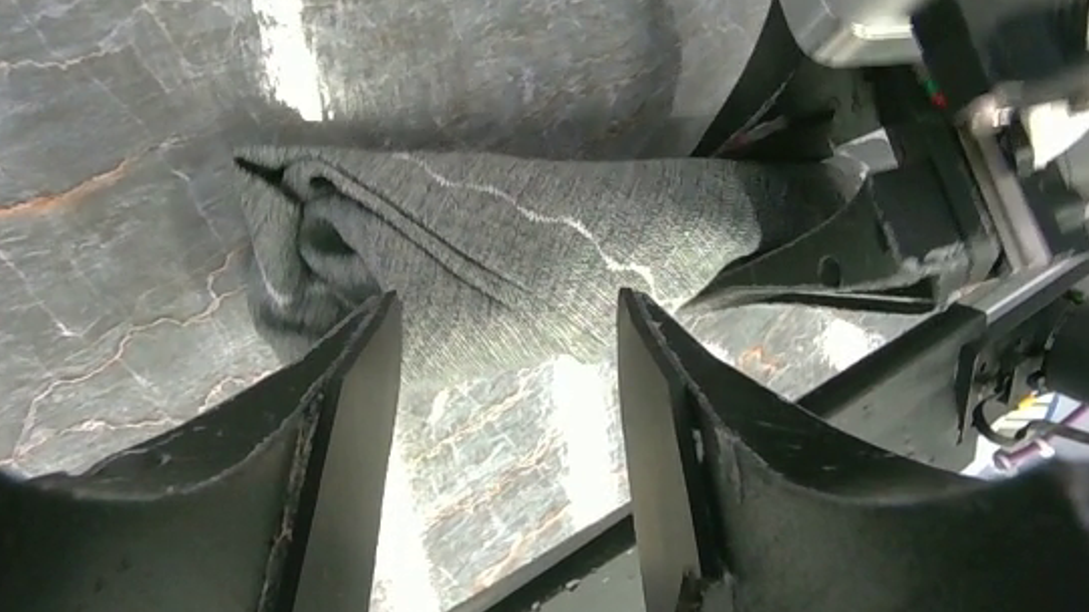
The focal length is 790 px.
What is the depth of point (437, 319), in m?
0.184
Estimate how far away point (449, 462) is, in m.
0.257
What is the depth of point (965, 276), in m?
0.168
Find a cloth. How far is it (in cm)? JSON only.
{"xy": [508, 254], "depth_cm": 18.7}
